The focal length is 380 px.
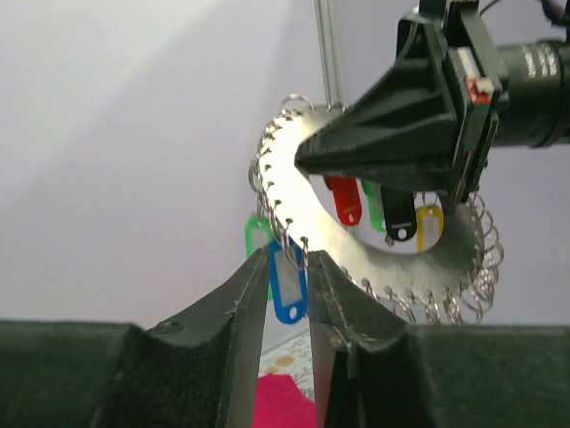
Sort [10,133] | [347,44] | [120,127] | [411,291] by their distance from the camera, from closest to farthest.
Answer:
[411,291] → [10,133] → [120,127] → [347,44]

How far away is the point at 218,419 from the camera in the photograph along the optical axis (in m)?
0.067

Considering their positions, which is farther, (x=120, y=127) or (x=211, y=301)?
(x=120, y=127)

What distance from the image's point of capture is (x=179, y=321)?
7.9cm

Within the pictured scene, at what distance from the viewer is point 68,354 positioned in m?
0.032

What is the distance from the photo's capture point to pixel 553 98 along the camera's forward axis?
184 millimetres

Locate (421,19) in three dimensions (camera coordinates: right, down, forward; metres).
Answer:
(0.083, -0.118, 0.226)

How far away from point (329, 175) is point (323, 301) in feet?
0.400

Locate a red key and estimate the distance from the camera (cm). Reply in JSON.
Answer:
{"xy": [346, 200], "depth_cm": 21.1}

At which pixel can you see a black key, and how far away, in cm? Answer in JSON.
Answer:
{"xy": [399, 214], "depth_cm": 22.6}

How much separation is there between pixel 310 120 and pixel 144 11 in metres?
0.584

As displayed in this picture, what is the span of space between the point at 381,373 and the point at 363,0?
0.897m

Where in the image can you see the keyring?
(391,264)

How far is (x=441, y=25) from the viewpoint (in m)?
0.218

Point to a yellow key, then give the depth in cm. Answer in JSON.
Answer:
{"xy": [428, 225], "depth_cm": 22.0}

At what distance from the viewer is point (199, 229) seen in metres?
0.747

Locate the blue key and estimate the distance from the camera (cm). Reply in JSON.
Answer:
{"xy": [288, 287], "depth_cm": 18.0}

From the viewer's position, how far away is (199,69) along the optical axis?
0.723 metres

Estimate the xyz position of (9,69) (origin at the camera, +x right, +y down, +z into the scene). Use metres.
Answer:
(-0.401, -0.210, 0.555)

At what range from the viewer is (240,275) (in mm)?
113

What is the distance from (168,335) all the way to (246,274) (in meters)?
0.047

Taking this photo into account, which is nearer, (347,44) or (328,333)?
(328,333)
